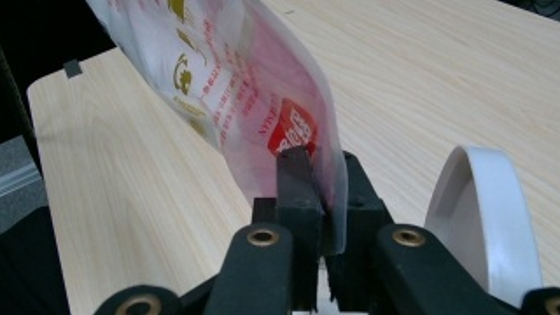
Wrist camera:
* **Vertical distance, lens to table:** 10.5 in
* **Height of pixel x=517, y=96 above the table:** 0.0 in
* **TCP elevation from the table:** 7.1 in
